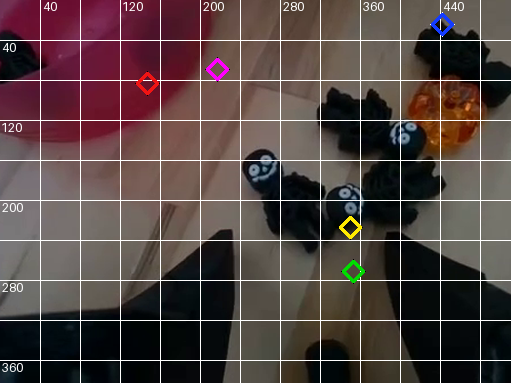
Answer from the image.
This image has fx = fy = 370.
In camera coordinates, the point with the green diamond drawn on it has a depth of 11 centimeters.
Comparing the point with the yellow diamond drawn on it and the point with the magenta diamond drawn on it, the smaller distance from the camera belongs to the point with the yellow diamond drawn on it.
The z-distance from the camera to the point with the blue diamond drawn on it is 12 centimeters.
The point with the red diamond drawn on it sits 13 centimeters from the camera.
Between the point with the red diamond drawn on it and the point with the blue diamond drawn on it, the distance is 10 centimeters.
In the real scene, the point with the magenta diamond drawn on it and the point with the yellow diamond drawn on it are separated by 8 centimeters, point to point.
